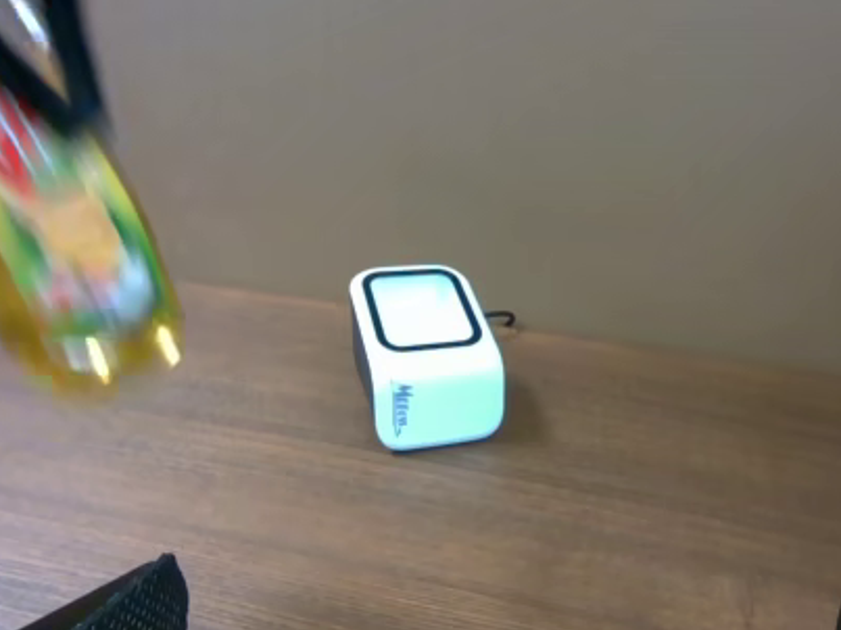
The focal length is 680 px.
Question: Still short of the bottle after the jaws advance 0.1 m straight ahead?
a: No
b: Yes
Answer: b

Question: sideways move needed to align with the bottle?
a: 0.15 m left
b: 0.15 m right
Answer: a

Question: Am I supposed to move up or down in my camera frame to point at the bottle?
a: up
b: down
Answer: a

